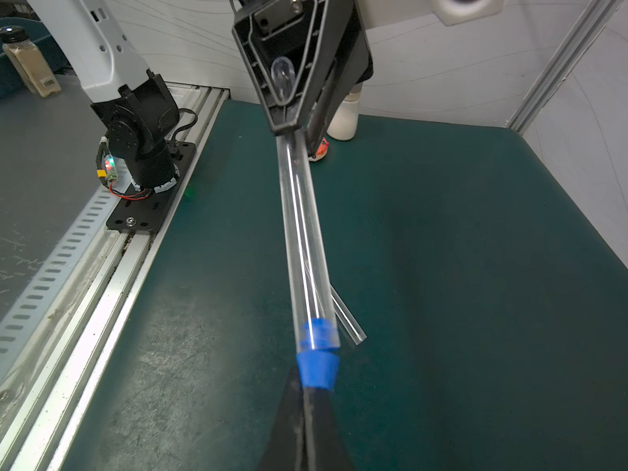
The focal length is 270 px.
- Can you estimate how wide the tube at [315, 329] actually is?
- My estimate is 1.7 cm.
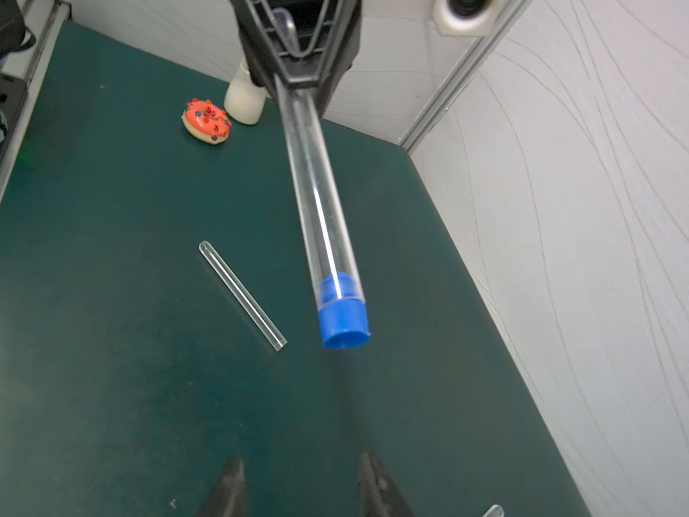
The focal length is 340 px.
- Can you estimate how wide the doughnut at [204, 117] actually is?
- My estimate is 7.5 cm.
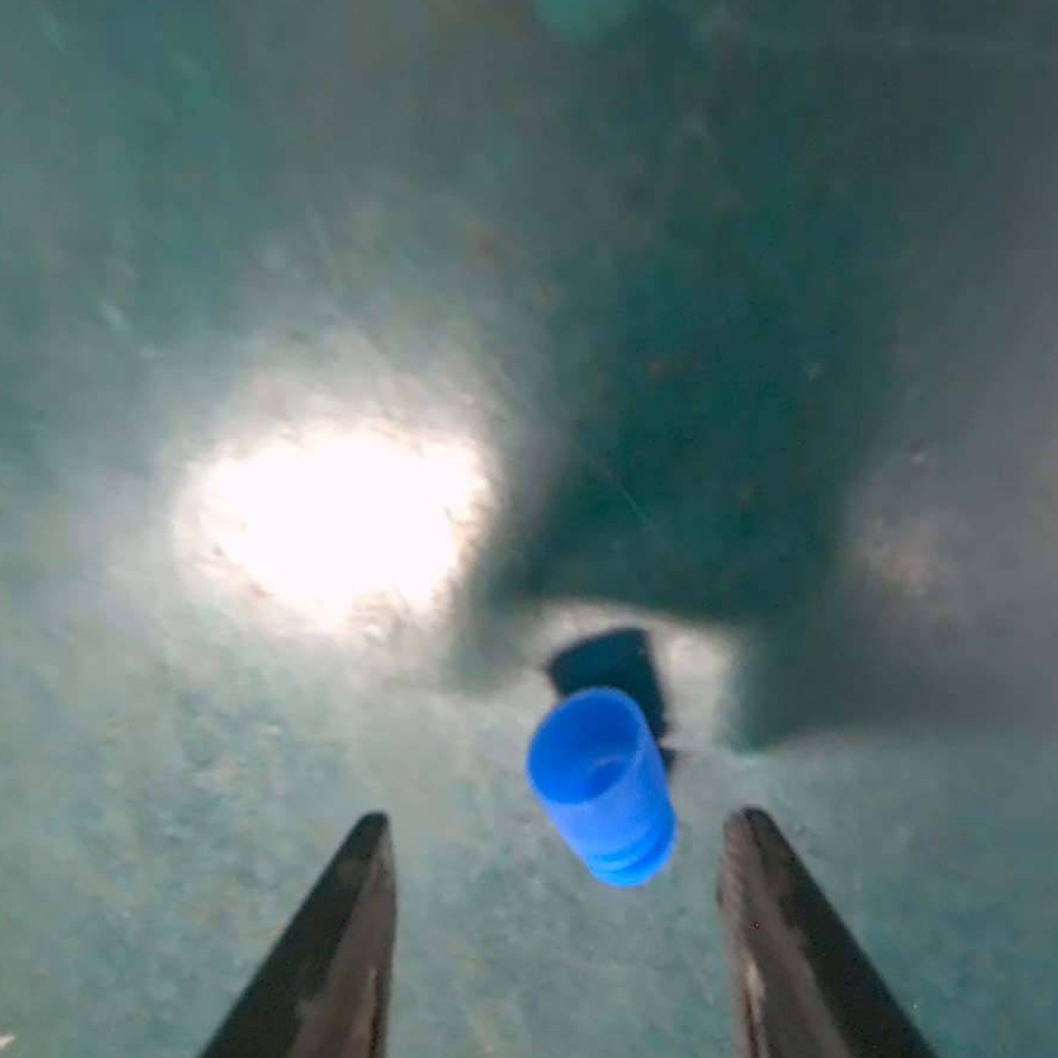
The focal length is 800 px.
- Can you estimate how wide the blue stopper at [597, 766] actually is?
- My estimate is 1.5 cm.
